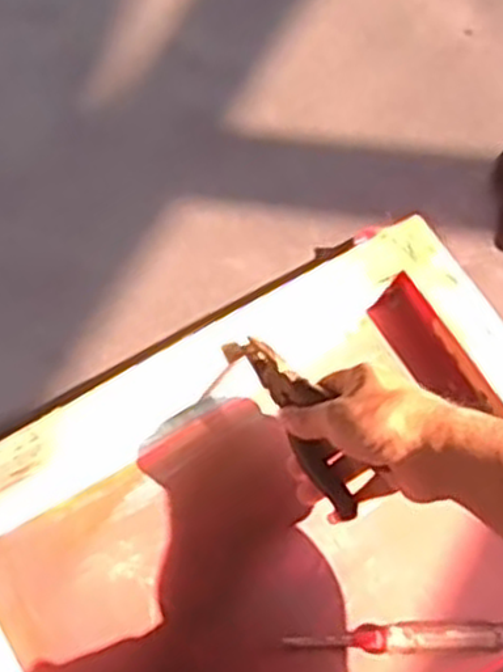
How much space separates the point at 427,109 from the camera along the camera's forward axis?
816 millimetres

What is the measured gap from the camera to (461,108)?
2.676ft

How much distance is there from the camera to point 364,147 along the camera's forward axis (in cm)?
80.7

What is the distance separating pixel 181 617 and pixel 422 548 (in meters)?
0.17

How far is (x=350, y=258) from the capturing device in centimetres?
73.2

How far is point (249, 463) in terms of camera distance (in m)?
0.69

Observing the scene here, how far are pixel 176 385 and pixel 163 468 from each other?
0.204 ft

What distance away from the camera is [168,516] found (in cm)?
67.5

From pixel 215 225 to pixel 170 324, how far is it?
9.0cm

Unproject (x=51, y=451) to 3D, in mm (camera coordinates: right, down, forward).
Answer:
(-142, 83, 673)

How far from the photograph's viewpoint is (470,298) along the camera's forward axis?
70.0cm

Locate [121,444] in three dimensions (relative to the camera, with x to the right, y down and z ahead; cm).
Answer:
(-9.6, 8.1, 69.4)

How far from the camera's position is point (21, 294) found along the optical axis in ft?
2.53

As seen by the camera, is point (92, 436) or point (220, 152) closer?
point (92, 436)

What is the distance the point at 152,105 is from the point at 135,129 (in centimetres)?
2.6

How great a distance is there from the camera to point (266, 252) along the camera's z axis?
30.06 inches

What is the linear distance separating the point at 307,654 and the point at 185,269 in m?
0.32

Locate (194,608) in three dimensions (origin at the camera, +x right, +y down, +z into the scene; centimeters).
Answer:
(-4.0, 19.0, 64.7)

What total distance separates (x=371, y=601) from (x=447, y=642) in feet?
0.19
